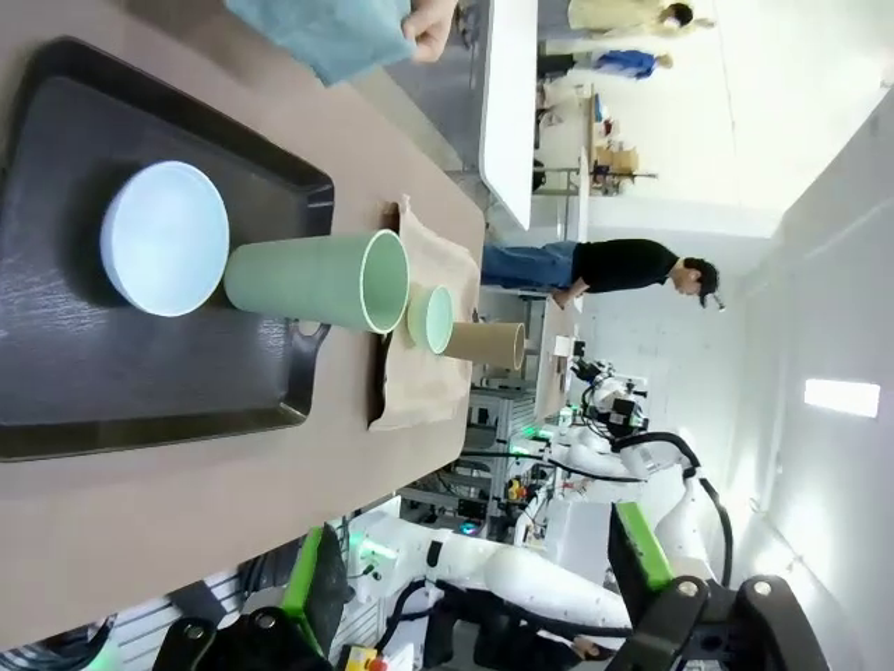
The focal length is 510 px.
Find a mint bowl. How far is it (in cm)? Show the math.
Pixel: (430, 319)
Endpoints: (429, 288), (429, 351)
Apparent size = 351 - 288 = 63 px
Physical size ≈ 10.5 cm
Distance from the camera = focal length * physical size / apparent size = 510 * 10.5 / 63 = 85.0 cm
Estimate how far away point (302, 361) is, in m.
0.61
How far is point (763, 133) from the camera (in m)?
3.54
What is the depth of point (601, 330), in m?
5.00
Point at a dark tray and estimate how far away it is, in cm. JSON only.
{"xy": [56, 378], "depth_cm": 30.1}
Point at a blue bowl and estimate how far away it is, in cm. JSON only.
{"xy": [165, 238], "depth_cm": 35.4}
